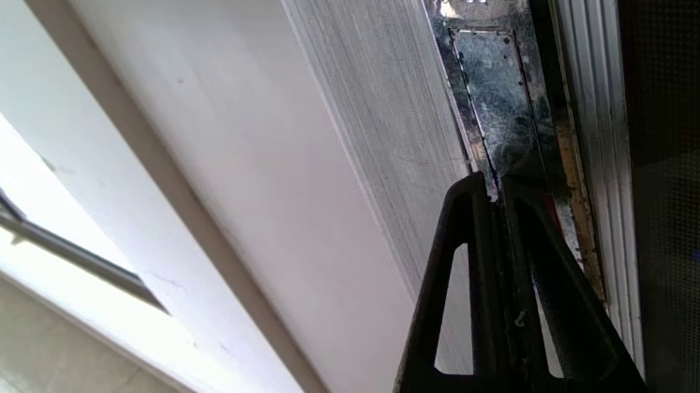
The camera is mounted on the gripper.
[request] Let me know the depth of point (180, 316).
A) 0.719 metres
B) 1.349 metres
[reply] B
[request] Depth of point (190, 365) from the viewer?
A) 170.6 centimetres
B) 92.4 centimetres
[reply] A
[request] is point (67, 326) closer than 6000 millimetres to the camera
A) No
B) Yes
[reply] B
